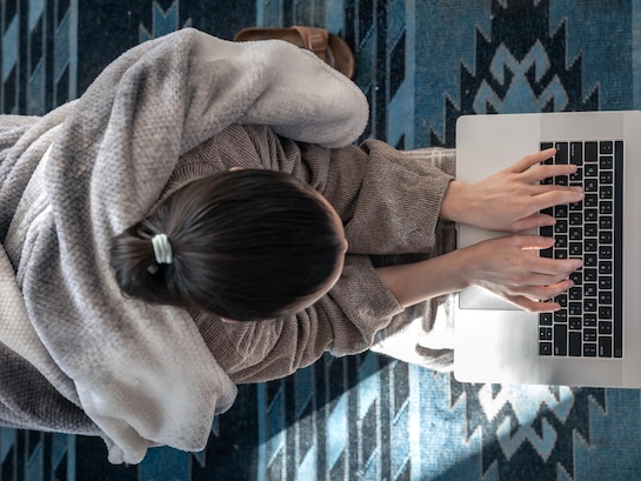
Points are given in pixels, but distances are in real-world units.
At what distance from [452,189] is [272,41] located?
0.32 metres

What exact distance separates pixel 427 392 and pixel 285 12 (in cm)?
83

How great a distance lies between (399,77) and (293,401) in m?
0.69

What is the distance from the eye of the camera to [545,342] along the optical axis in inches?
40.7

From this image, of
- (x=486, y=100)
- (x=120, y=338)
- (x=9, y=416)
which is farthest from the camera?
(x=486, y=100)

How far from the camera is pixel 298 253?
72 centimetres

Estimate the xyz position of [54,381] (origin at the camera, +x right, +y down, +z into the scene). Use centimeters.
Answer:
(-30, 16, 85)

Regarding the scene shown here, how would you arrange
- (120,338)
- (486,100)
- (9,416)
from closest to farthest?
(120,338) < (9,416) < (486,100)

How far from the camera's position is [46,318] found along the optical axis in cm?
78

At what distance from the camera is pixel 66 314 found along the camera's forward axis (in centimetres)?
78

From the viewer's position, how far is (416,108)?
1493 millimetres

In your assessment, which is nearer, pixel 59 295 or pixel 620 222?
pixel 59 295

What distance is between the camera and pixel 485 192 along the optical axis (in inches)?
39.0

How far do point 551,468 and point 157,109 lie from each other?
3.45ft

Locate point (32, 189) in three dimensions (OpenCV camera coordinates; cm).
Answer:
(-33, -6, 84)

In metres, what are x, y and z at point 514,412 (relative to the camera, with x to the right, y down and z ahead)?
(0.37, 0.33, 1.43)

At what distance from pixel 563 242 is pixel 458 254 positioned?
0.15 metres

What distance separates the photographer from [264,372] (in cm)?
100

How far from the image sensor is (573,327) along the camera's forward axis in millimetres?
1022

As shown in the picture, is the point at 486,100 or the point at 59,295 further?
the point at 486,100

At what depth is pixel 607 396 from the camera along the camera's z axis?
4.59ft

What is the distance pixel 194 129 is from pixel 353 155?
0.29 metres

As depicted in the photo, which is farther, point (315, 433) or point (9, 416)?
point (315, 433)
